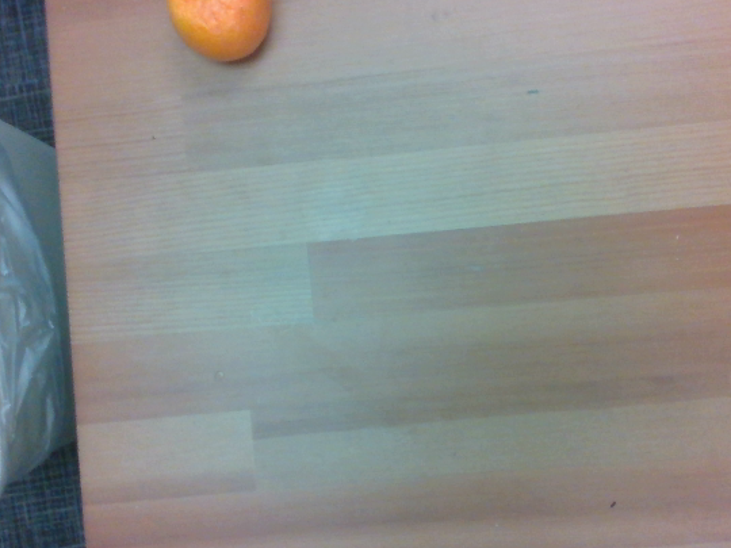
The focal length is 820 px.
* **camera-to-point at x=387, y=440 distance:** 42.3 cm
* **true distance the point at x=387, y=440 to the point at x=398, y=356:** 4.4 cm
* **lens-to-point at x=635, y=441 distance:** 41.6 cm
* **measured depth of the point at x=669, y=255:** 42.0 cm
* **lens-to-point at x=573, y=460 distance:** 41.7 cm
